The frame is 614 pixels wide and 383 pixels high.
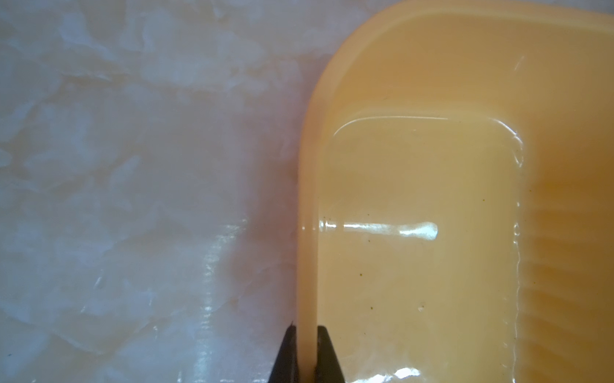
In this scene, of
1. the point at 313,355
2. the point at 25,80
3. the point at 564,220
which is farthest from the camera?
the point at 564,220

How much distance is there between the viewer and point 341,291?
5.47 inches

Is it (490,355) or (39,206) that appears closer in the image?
(39,206)

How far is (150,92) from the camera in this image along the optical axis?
126 millimetres

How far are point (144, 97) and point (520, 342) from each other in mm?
257

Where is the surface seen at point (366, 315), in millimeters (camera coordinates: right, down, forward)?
(35, 68, 142)

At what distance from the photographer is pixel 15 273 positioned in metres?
0.118

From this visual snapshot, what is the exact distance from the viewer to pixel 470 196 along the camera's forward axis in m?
0.148

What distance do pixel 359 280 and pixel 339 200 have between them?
0.148 ft

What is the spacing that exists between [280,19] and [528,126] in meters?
0.155

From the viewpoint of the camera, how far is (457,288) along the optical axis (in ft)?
0.489

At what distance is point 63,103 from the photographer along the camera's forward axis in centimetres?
12.0

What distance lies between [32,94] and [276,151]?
119 mm

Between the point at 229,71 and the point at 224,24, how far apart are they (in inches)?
0.90

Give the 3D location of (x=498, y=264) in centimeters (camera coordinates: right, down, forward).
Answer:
(11.9, 4.2, 15.3)

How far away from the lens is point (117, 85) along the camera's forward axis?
124mm

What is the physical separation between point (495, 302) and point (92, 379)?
232mm

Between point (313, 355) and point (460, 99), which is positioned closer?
point (313, 355)

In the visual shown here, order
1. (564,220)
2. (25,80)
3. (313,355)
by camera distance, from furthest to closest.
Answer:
(564,220) > (25,80) > (313,355)

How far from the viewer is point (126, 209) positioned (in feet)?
0.411

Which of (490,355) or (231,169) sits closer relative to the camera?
(231,169)

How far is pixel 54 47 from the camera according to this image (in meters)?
0.119

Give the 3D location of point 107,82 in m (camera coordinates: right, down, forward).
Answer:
(-0.100, -0.051, 0.123)
